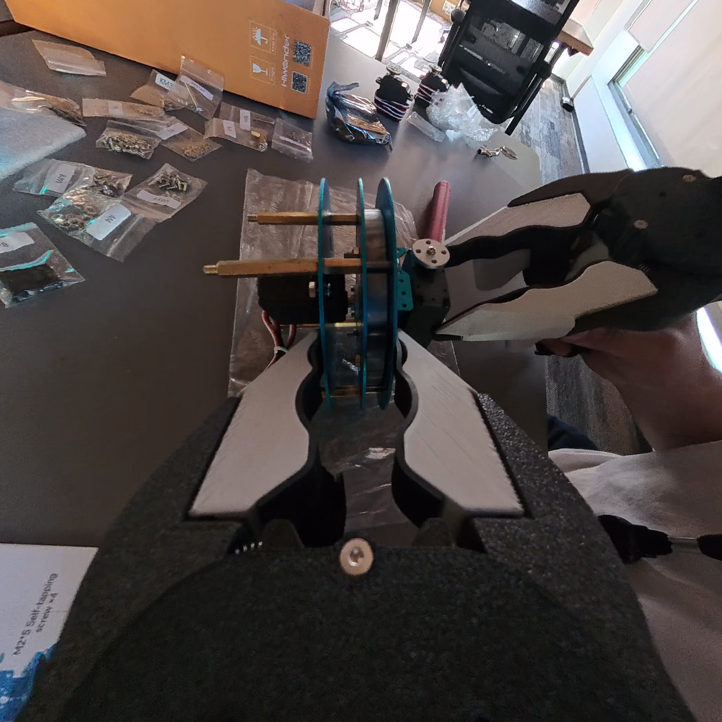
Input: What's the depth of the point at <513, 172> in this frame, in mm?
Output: Approximately 491 mm.
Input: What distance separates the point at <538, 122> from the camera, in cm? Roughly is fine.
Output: 329 cm.
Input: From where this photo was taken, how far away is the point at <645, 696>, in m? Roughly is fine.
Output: Looks like 0.04 m.
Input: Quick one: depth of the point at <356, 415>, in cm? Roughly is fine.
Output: Close to 21 cm.
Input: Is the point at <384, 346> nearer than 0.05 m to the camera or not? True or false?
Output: false
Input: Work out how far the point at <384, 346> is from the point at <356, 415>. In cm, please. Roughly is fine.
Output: Just about 9 cm.
